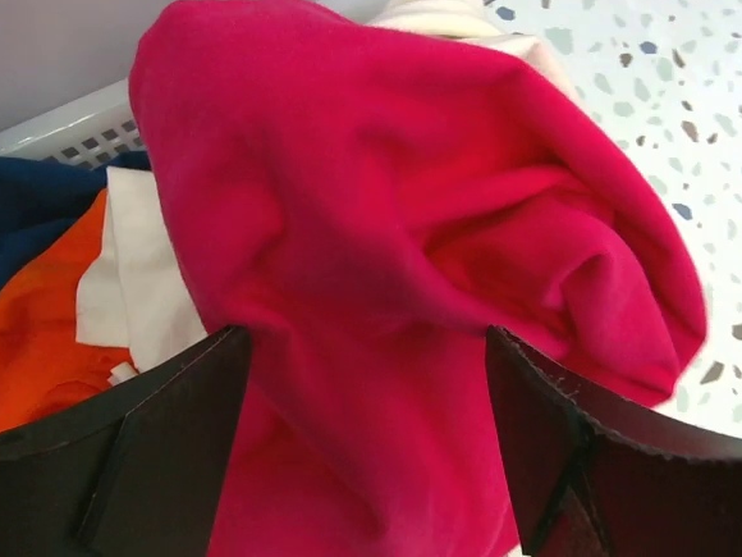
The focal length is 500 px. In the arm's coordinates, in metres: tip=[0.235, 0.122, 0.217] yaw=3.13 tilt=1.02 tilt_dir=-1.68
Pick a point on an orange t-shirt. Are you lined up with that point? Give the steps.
Orange t-shirt: pixel (33, 371)
Where the gripper would land if lowered vertically: (362, 336)
Offset right in the picture: about -0.140 m
Offset up in the picture: about -0.017 m
Picture right, in the arm's axes = (cos(yaw), sin(yaw)) = (cos(3.13), sin(3.13)) = (-1.000, 0.012)
Picture up, in the arm's axes = (-sin(yaw), cos(yaw)) = (-0.012, -1.000)
Move = offset right * picture right + offset up * picture up = -0.140 * (-1.000, 0.012) + (-0.017) * (-0.012, -1.000) = (0.140, 0.015) m
Goal = tip + move = (0.235, 0.122) + (0.140, 0.015) = (0.375, 0.137) m
Length of the move = sqrt(0.140^2 + 0.015^2) = 0.141 m
Lined up (within 0.02 m)? 0.141 >= 0.02, so no
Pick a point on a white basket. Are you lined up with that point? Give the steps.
White basket: pixel (94, 128)
Where the gripper would land if lowered vertically: (362, 336)
Offset right in the picture: about -0.124 m
Offset up in the picture: about 0.102 m
Picture right, in the arm's axes = (cos(yaw), sin(yaw)) = (cos(3.13), sin(3.13)) = (-1.000, 0.012)
Picture up, in the arm's axes = (-sin(yaw), cos(yaw)) = (-0.012, -1.000)
Move = offset right * picture right + offset up * picture up = -0.124 * (-1.000, 0.012) + 0.102 * (-0.012, -1.000) = (0.123, -0.103) m
Goal = tip + move = (0.235, 0.122) + (0.123, -0.103) = (0.358, 0.019) m
Length of the move = sqrt(0.123^2 + (-0.103)^2) = 0.160 m
Lined up (within 0.02 m)? 0.160 >= 0.02, so no
